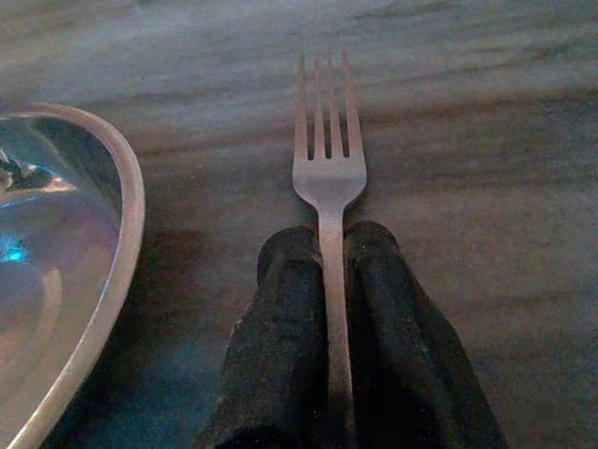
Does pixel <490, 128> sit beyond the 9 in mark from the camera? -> No.
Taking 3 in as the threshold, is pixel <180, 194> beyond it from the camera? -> Yes.
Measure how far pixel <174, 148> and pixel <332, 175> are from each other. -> 2.2 in.
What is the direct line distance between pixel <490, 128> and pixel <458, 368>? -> 3.1 in.
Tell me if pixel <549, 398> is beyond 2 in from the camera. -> Yes.
